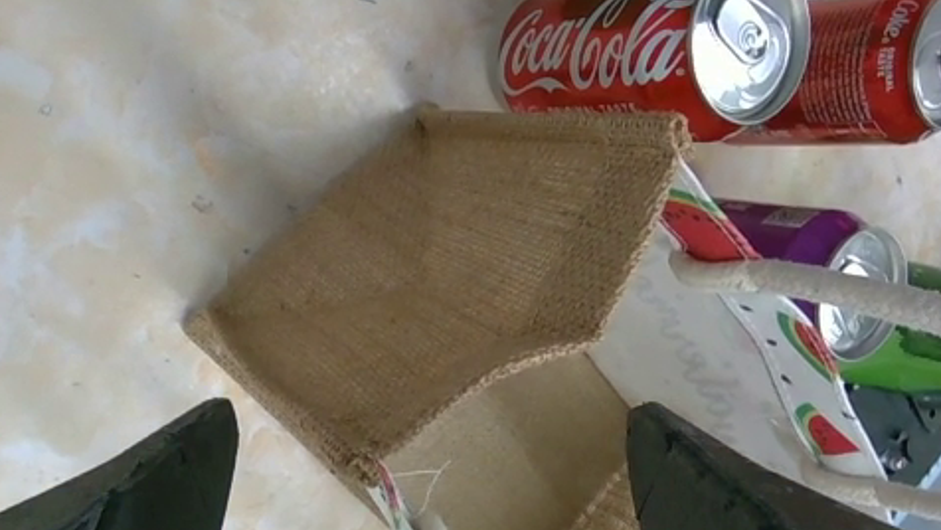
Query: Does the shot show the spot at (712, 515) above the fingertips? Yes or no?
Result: No.
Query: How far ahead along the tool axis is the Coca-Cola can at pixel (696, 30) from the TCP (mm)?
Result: Around 144 millimetres to go.
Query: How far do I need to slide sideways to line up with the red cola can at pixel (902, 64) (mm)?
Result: Something like 178 millimetres right.
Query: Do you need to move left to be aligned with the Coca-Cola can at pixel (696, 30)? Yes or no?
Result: no
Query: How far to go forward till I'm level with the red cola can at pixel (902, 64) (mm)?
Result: It's 183 millimetres.
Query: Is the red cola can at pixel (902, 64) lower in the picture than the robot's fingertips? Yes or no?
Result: No.
